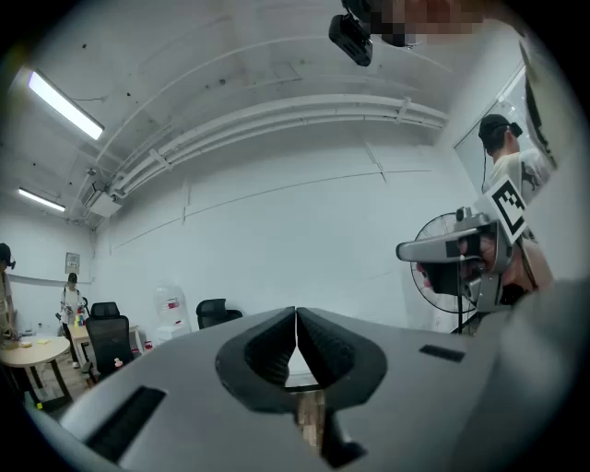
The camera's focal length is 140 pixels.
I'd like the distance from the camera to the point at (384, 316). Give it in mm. I'd say 1086 mm.
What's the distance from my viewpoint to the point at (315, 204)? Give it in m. 1.387 m or so.
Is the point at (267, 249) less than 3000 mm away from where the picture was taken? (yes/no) Yes
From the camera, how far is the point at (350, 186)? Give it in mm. It's roughly 1388 mm from the lens.
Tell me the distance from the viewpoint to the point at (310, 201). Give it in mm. 1400 mm.
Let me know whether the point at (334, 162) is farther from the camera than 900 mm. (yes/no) Yes
